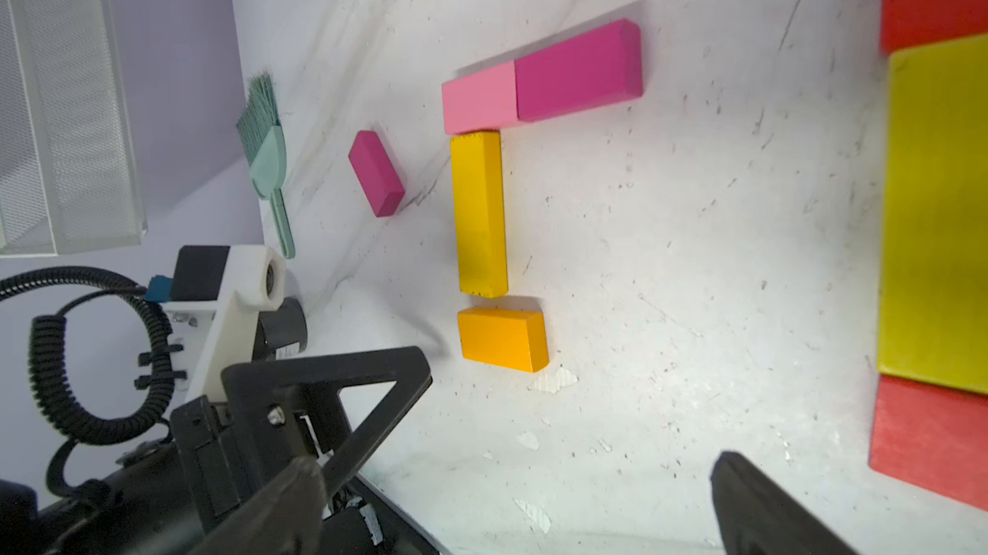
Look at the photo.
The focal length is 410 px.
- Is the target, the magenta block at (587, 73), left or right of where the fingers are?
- Right.
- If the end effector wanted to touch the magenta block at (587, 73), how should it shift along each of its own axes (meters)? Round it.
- 0.03 m to the right, 0.07 m up, 0.13 m forward.
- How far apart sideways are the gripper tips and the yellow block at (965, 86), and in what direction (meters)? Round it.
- 0.12 m to the right.
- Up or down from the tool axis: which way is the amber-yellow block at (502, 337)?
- Down.
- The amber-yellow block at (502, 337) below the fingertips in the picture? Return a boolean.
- False.
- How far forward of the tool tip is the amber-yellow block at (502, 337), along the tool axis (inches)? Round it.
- 5 in.
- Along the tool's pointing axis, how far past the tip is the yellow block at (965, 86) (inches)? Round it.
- 2 in.
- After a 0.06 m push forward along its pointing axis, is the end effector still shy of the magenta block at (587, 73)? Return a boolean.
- True
